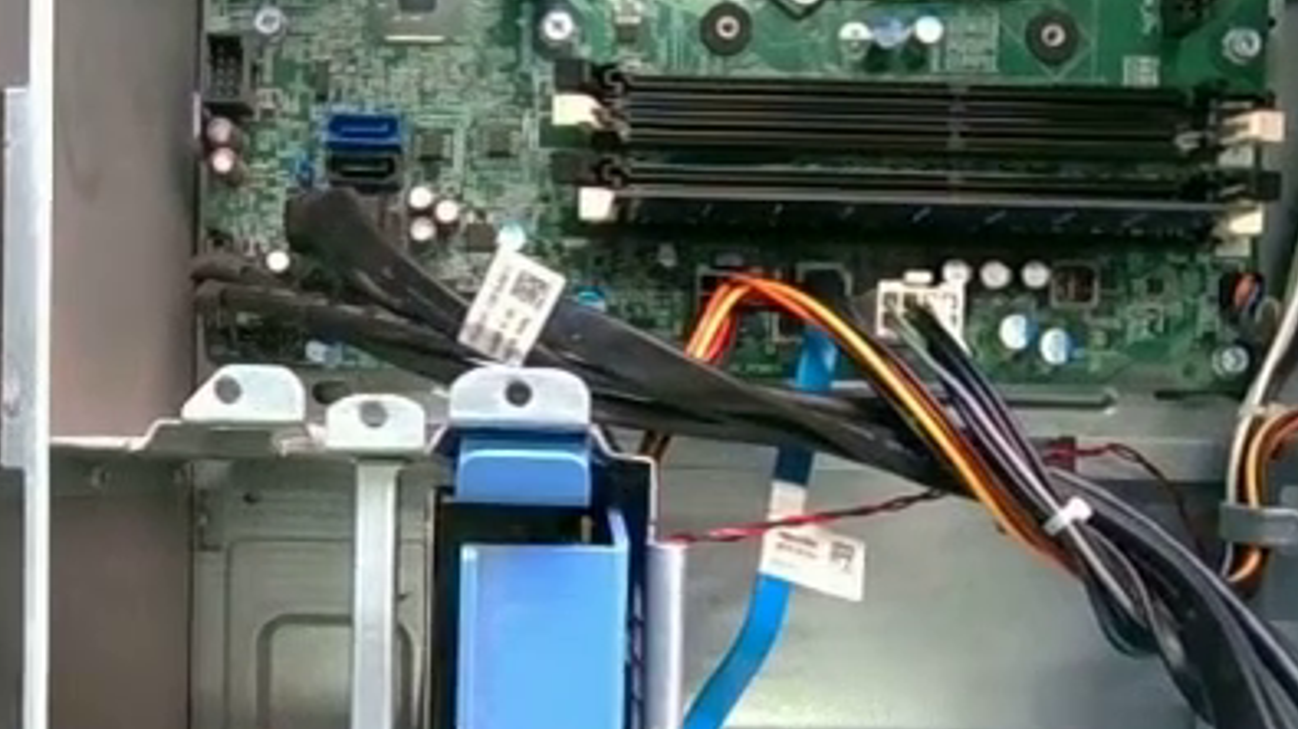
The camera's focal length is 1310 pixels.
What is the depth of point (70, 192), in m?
0.224
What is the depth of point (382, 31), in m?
0.297
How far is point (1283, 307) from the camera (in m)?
0.293
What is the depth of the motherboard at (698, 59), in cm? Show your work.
Real size ≈ 24.0 cm
Edge pixels: (205, 59), (1266, 59)
Size in the image = 1266 − 205 = 1061 px
Distance from the camera = focal length × real size ÷ size in the image = 1310 × 24.0 ÷ 1061 = 29.6 cm
